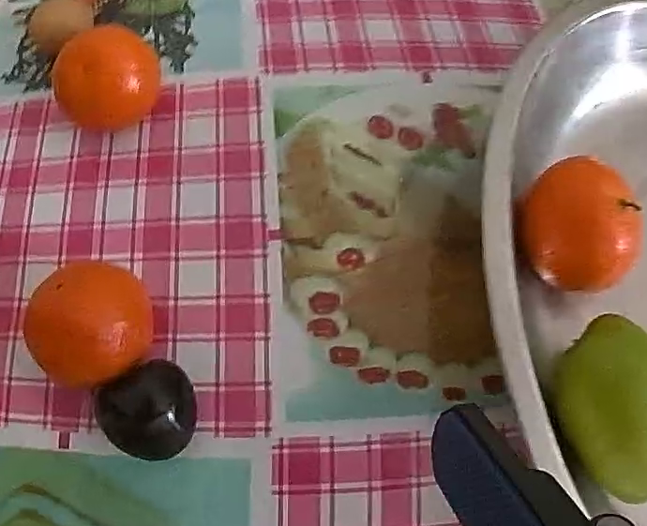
Query: Tell me the distance from the viewpoint to pixel (22, 203). Measure in meters.
Result: About 0.178 metres.
Query: Next, the distance between pixel (22, 203) and pixel (505, 470). Measure in meters.
Result: About 0.171 metres.
Query: Checking: how far is pixel (100, 7) from pixel (398, 200) in meters?
Result: About 0.148 metres.
Query: Pixel (569, 231) vs pixel (203, 11), which is nearer the lens?
Result: Pixel (569, 231).
Query: what is distance of pixel (505, 470) to the camera
Measure in meters.
Result: About 0.088 metres.
